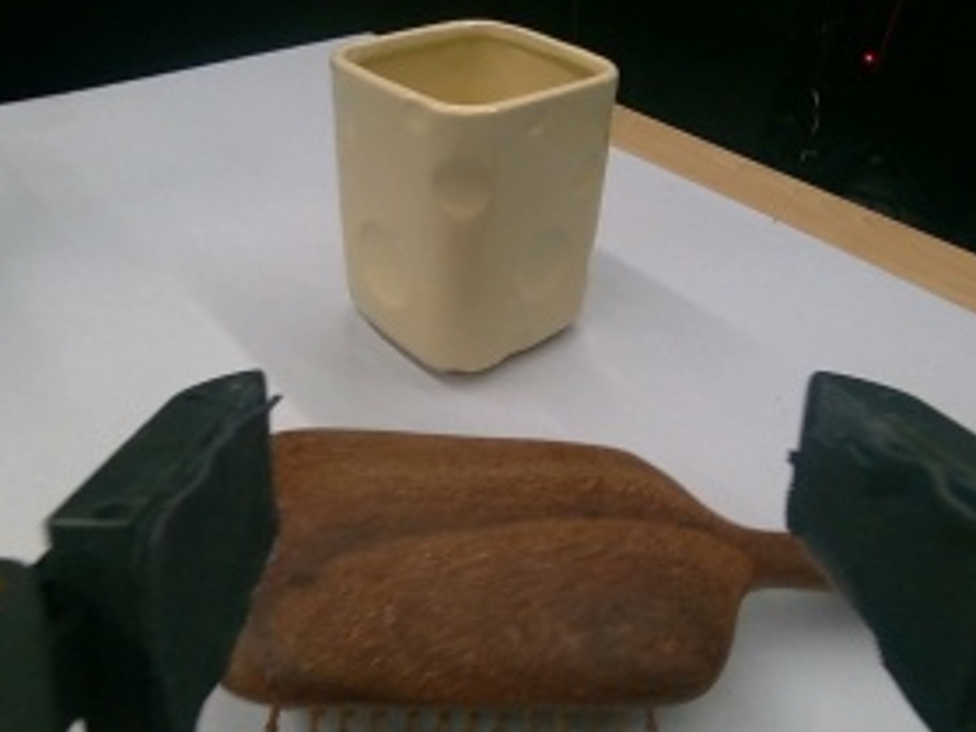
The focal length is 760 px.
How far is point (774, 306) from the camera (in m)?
0.346
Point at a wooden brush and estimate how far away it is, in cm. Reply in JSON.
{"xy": [508, 583], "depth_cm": 17.7}
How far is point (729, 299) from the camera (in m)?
0.350
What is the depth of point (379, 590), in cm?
17.1
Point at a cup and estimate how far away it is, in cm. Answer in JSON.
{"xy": [449, 274], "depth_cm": 26.3}
